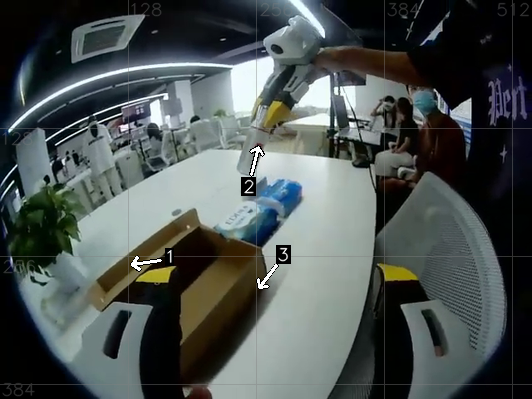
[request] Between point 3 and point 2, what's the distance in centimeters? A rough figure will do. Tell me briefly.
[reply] approx 24 cm
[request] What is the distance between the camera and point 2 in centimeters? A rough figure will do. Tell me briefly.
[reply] Maybe 28 cm.
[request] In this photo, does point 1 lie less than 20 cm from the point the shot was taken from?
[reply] No.
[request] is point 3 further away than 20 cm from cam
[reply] Yes.
